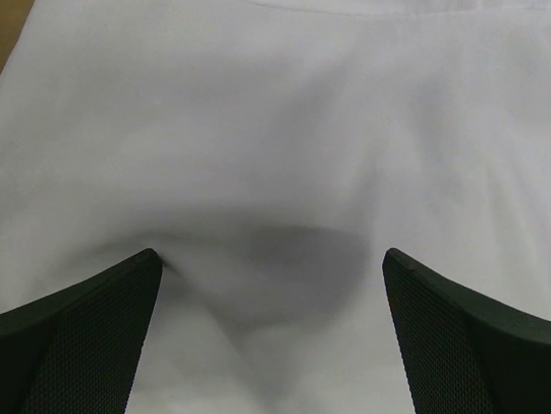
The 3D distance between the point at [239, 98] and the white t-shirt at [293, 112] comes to 21 millimetres.
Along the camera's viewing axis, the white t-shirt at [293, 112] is 151 millimetres out.
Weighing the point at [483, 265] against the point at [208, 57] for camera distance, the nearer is the point at [208, 57].
